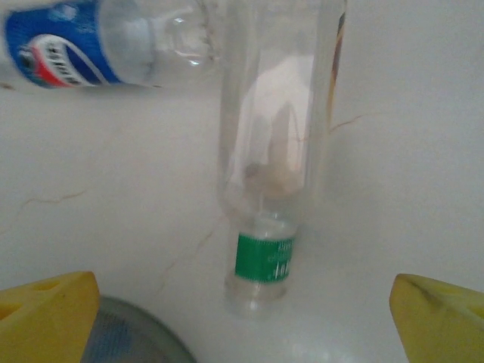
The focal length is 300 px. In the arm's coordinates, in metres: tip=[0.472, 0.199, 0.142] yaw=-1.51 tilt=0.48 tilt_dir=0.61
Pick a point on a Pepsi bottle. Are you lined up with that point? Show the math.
Pepsi bottle: pixel (64, 45)
Spot straight below the gripper: (281, 231)
Gap right in the picture ≈ -0.134 m
Gap up in the picture ≈ 0.110 m
Picture right, in the arm's axes = (cos(yaw), sin(yaw)) = (cos(-1.51), sin(-1.51)) = (0.061, -0.998)
Picture up, in the arm's axes = (-sin(yaw), cos(yaw)) = (0.998, 0.061)
Move = gap right · picture right + gap up · picture up = -0.134 · (0.061, -0.998) + 0.110 · (0.998, 0.061) = (0.102, 0.140) m
Goal = tip + move = (0.472, 0.199) + (0.102, 0.140) = (0.574, 0.339) m
Length of the move = √(0.102² + 0.140²) = 0.173 m
Lined up (within 0.02 m)? 0.173 ≥ 0.02, so no
